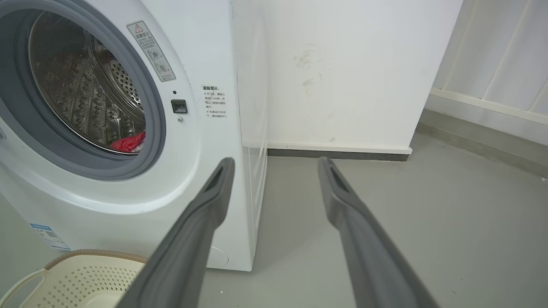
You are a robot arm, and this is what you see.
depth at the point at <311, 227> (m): 0.717
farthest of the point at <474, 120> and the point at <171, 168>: point at <474, 120>
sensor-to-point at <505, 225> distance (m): 0.690
